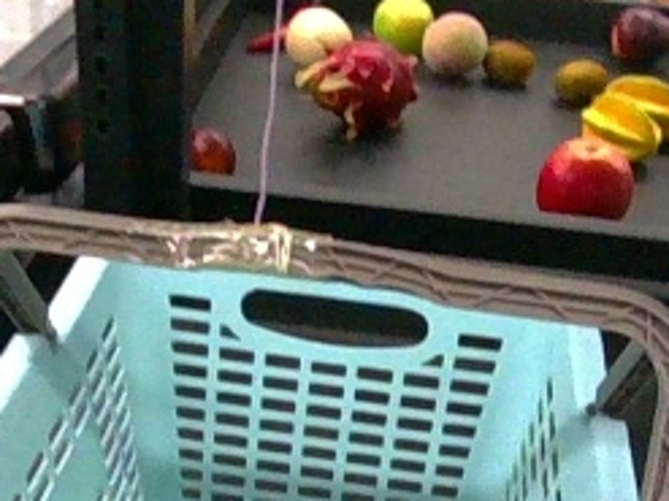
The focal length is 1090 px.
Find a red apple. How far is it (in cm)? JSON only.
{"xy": [586, 174], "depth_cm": 108.4}
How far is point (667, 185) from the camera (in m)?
1.226
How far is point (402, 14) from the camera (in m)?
1.472
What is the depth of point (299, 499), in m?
0.703
